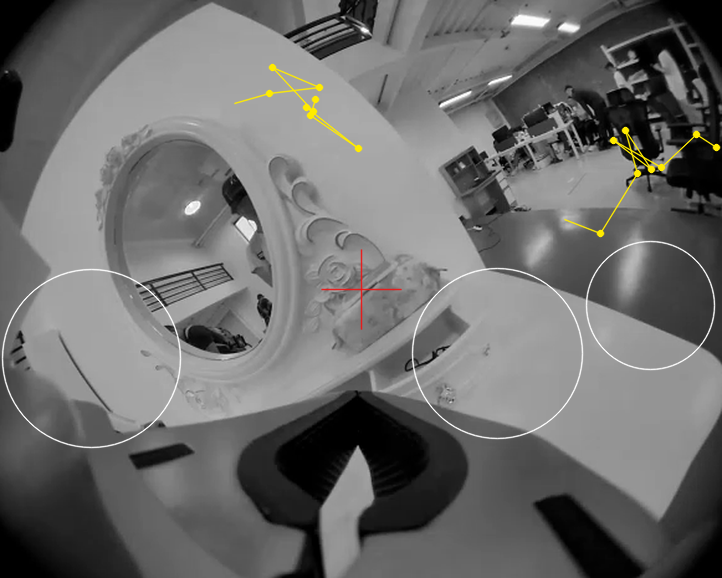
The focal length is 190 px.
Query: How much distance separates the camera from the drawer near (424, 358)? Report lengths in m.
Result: 0.256m.
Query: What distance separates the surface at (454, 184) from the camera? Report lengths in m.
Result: 2.816m.
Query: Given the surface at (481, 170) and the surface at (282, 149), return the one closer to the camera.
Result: The surface at (282, 149).
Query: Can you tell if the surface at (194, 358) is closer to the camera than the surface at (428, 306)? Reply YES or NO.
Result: NO.
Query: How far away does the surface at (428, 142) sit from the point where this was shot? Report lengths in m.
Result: 2.666m.
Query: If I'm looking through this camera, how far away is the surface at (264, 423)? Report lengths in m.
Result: 0.065m.
